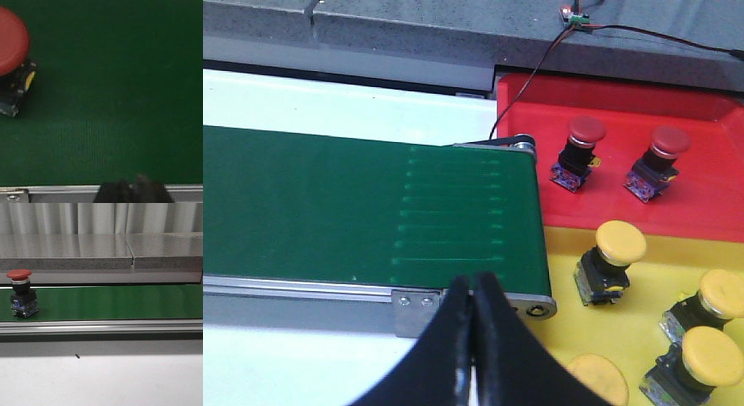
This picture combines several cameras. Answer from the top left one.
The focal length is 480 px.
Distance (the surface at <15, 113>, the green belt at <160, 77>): 10 centimeters
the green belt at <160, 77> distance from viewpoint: 32 centimeters
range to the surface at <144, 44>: 33 centimeters
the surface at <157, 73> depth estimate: 32 centimeters
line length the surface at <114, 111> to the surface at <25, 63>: 7 centimeters
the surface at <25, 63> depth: 28 centimeters
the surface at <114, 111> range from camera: 31 centimeters
